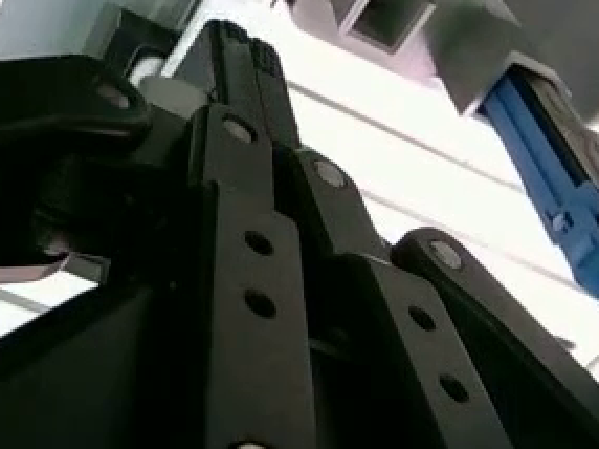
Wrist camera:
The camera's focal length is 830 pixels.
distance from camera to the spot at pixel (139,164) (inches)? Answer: 4.4 in
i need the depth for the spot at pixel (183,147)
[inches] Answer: 4.7 in
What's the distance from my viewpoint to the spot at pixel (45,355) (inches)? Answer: 3.0 in
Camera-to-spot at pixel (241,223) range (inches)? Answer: 3.8 in
